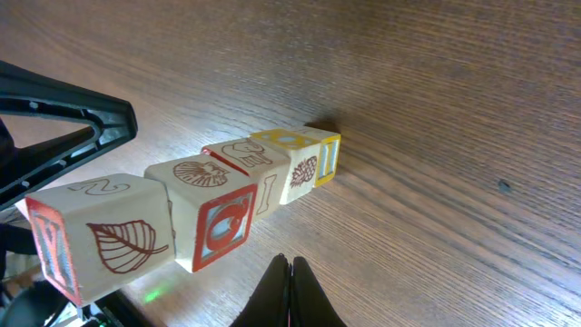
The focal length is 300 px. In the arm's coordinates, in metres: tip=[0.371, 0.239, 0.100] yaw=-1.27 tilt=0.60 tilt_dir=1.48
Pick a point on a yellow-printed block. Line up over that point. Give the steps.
Yellow-printed block: pixel (329, 139)
Where the gripper would land: (380, 188)
Offset right in the picture: about -0.027 m
Offset up in the picture: about 0.030 m
Picture right, in the arm's axes = (cos(yaw), sin(yaw)) = (cos(-1.27), sin(-1.27)) = (0.296, -0.955)
Picture up, in the arm's axes = (-sin(yaw), cos(yaw)) = (0.955, 0.296)
Move = offset right * picture right + offset up * picture up = -0.027 * (0.296, -0.955) + 0.030 * (0.955, 0.296) = (0.021, 0.035) m
Goal = tip + move = (0.371, 0.239) + (0.021, 0.035) = (0.392, 0.274) m
Distance to move = sqrt(0.021^2 + 0.035^2) = 0.041 m
Lined up before the move (within 0.02 m)? 0.041 >= 0.02, so no
